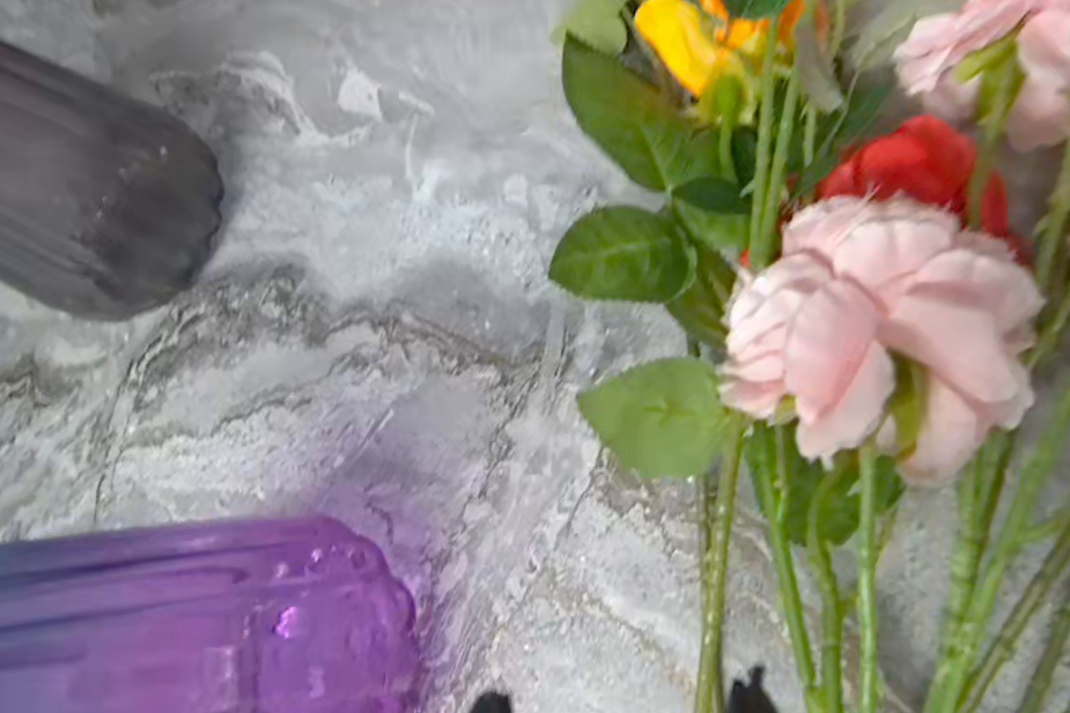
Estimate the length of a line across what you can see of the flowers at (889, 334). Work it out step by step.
Actual size: about 6.9 cm
Endpoints: (730, 304), (1020, 360)
Apparent size = sqrt((1020 - 730)^2 + (360 - 304)^2) = 295 px
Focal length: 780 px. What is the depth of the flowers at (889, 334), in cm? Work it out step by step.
Distance = focal length * actual size / apparent size = 780 * 6.9 / 295 = 18.2 cm
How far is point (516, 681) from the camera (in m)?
0.27
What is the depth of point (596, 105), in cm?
26.4
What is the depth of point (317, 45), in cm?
41.0
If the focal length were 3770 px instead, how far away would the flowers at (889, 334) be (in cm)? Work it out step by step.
Distance = focal length * actual size / apparent size = 3770 * 6.9 / 295 = 88.2 cm
